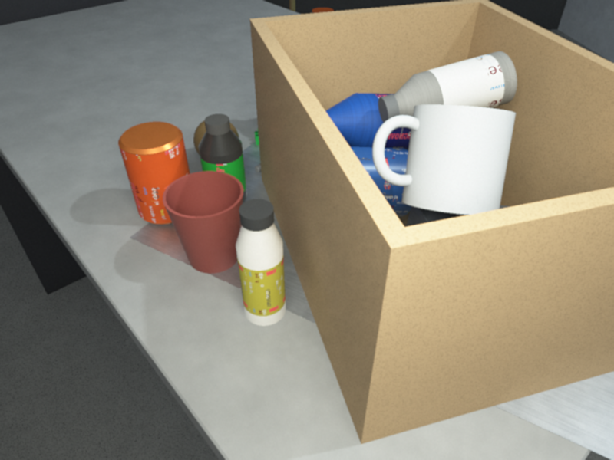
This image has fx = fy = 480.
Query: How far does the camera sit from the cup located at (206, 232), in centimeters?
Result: 49.4
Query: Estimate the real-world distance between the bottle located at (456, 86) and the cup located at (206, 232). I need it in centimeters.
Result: 30.1
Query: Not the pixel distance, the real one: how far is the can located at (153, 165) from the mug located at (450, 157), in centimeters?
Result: 33.5
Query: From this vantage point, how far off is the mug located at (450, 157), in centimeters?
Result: 39.1
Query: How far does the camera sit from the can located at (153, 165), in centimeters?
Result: 55.1
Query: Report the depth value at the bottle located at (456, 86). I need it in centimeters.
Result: 50.3
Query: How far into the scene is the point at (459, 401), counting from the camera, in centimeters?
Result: 39.7
